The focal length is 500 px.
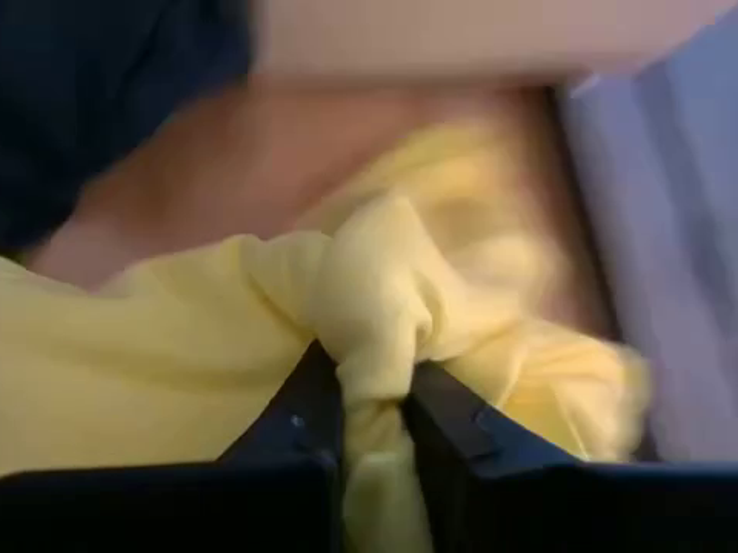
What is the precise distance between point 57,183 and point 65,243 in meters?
0.03

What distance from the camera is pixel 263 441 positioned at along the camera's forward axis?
63 millimetres

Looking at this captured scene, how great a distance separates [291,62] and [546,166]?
0.19 m

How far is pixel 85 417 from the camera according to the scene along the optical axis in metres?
0.12

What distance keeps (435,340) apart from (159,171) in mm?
209

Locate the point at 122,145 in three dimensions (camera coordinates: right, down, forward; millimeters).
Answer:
(-108, -57, 208)

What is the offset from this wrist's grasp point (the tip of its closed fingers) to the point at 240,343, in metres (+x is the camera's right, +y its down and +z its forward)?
(-0.034, -0.002, 0.014)

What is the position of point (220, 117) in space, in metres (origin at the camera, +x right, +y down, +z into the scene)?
(-0.084, -0.090, 0.274)

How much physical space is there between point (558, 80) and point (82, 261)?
0.32m

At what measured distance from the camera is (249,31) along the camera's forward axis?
233 millimetres

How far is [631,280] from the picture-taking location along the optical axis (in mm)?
356

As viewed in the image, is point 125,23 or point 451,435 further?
point 125,23

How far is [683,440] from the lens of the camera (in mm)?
346

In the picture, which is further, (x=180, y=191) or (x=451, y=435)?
(x=180, y=191)

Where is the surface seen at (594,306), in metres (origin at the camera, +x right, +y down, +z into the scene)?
(0.148, 0.020, 0.340)

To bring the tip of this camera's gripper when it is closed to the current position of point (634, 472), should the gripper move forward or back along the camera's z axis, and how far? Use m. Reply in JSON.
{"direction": "back", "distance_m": 0.072}

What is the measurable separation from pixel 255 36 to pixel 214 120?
57 mm

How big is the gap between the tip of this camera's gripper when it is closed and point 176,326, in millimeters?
55

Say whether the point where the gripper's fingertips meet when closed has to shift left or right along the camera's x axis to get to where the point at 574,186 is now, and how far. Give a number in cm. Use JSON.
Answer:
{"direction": "right", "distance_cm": 13.8}

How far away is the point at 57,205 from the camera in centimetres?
22.3

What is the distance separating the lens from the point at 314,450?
2.39 inches

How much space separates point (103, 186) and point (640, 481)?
0.27m

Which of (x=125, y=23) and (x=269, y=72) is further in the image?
(x=269, y=72)

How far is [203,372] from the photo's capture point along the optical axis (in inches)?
4.86

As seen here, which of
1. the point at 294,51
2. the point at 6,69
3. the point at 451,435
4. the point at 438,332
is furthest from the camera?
the point at 294,51

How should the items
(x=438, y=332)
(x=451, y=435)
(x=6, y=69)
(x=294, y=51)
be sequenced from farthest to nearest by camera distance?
(x=294, y=51) → (x=6, y=69) → (x=438, y=332) → (x=451, y=435)

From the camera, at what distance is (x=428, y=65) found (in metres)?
0.30
